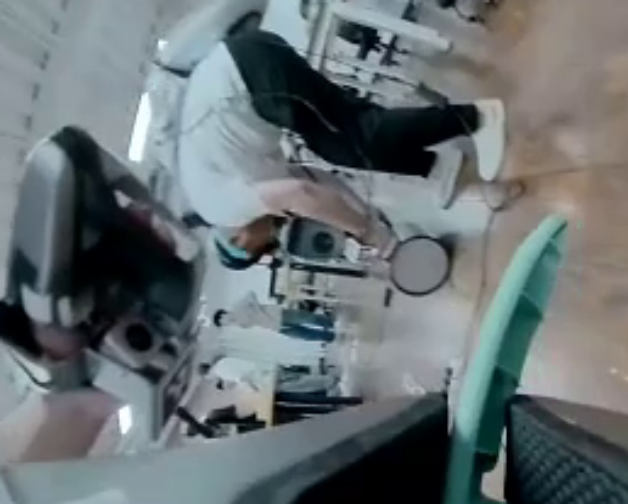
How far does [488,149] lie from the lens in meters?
1.052

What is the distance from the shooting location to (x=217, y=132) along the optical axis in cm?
114.3

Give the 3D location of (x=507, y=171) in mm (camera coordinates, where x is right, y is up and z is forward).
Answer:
(564, 245, 981)

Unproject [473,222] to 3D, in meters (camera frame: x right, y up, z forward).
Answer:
(0.544, 0.100, 1.201)

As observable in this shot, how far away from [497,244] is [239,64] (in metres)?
0.941

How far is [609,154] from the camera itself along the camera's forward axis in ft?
1.760

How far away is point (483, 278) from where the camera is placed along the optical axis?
3.566 ft

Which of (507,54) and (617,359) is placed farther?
(507,54)

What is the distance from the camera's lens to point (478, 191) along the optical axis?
118.4 centimetres

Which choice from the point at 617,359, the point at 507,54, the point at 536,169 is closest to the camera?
the point at 617,359

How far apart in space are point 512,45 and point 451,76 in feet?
2.221

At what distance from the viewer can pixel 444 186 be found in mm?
1473

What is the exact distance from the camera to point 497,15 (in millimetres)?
1150

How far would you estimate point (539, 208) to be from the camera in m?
0.796

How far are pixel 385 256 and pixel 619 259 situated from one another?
0.937 m

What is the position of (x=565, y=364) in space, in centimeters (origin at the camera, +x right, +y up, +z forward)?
(51.0, -25.9, 64.3)

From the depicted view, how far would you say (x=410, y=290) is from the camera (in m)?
1.421

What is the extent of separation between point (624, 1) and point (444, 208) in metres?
1.104

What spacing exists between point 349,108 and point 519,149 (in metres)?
0.534

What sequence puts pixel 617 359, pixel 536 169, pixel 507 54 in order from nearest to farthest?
pixel 617 359 → pixel 536 169 → pixel 507 54

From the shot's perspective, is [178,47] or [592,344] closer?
[592,344]

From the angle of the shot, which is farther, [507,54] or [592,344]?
[507,54]

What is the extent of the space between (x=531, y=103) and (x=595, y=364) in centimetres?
73.9
